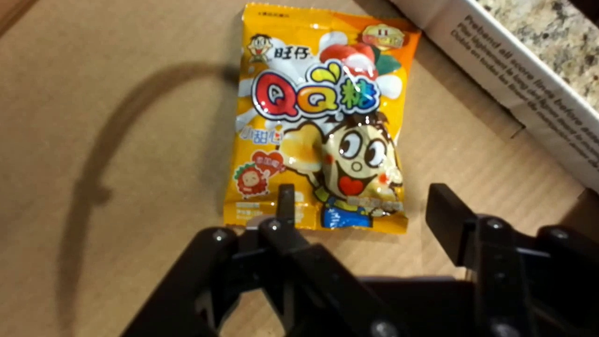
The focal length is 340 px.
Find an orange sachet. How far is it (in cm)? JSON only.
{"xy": [323, 124], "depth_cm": 16.0}
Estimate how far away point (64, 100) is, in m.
0.178
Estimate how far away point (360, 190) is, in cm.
15.5
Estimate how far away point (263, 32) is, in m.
0.168
